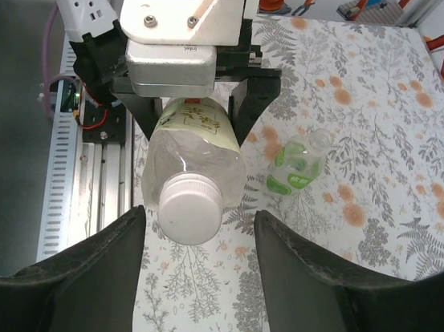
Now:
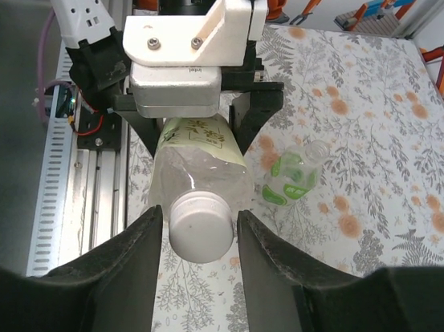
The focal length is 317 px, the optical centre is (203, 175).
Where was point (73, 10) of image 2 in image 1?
[76, 4]
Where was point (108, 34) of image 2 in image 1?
[112, 27]
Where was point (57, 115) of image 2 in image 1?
[62, 110]
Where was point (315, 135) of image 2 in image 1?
[319, 125]
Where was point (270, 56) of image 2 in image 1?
[272, 47]
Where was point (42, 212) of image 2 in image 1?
[50, 205]
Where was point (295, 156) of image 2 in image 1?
[299, 146]
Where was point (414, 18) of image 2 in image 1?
[418, 6]
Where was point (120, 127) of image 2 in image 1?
[124, 121]
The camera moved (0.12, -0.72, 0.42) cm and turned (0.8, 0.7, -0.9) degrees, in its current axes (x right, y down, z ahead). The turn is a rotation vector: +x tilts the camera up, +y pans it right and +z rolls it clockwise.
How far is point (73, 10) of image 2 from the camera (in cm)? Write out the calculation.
Same point in image 1: (76, 4)
Lens distortion: small
Without the rotation = (76, 4) rotated by (-0.8, -0.7, 0.9) degrees = (75, 7)
Disparity in y = 7 - 10 = -3 px, too small to triangulate
Estimated depth ~ 39.2 cm
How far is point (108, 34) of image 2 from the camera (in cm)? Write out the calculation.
Same point in image 1: (112, 27)
Lens distortion: small
Without the rotation = (112, 27) rotated by (-0.8, -0.7, 0.9) degrees = (111, 30)
Disparity in y = 30 - 34 = -4 px, too small to triangulate
Estimated depth ~ 42.7 cm
